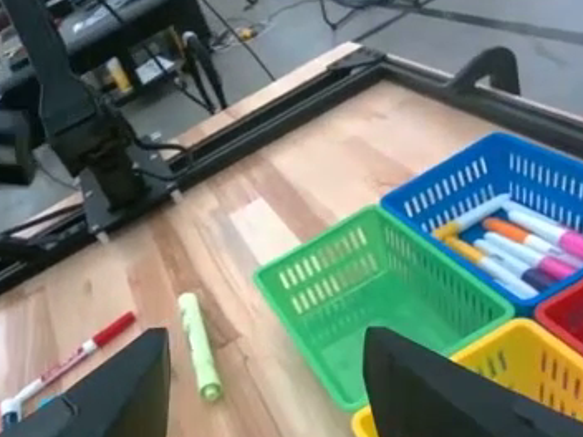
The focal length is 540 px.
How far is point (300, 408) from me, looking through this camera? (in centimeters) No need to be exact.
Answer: Roughly 37 centimeters.
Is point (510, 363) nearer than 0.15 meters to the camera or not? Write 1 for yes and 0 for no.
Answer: 0
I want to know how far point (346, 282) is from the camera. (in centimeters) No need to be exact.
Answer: Roughly 44 centimeters.
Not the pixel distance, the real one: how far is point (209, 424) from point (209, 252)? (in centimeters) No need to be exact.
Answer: Roughly 21 centimeters.
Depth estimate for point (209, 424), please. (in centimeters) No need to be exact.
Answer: Roughly 38 centimeters.
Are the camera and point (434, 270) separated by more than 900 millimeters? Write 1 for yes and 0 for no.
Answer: 0
